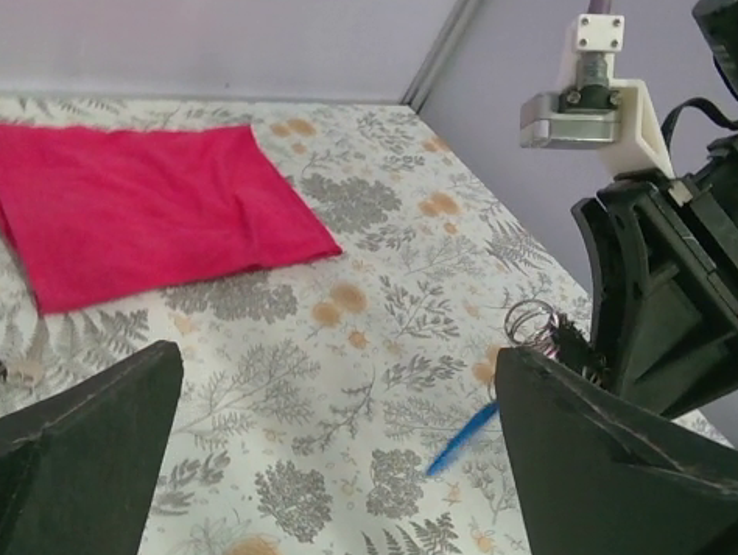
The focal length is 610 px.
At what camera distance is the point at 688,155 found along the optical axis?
0.774 meters

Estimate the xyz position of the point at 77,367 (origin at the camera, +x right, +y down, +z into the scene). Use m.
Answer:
(-0.216, 0.066, 0.439)

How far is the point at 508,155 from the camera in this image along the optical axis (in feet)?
3.122

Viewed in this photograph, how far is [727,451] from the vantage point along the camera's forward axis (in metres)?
0.086

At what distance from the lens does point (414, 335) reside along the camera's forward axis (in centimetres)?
62.6

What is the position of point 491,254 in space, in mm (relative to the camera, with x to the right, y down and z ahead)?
(160, -29, 801)

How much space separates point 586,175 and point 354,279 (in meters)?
0.422

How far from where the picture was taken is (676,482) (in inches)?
2.87

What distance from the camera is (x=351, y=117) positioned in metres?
0.900

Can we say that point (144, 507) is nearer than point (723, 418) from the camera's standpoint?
Yes

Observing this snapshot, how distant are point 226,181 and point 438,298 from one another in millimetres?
265

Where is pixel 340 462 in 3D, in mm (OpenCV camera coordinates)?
(-23, 148, 483)

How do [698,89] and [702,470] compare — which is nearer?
[702,470]

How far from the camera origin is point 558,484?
0.111 m

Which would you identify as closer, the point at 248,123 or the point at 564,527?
the point at 564,527

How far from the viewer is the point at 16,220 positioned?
1.574 feet

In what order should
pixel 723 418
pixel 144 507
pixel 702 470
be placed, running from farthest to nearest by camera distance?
pixel 723 418 → pixel 144 507 → pixel 702 470

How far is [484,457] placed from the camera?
0.552 m

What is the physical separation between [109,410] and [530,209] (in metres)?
0.892

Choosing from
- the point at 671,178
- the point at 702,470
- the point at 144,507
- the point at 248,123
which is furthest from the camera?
the point at 248,123

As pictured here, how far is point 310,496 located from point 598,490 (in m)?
0.387

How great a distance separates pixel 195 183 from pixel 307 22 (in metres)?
0.325

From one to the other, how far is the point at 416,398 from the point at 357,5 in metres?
0.558
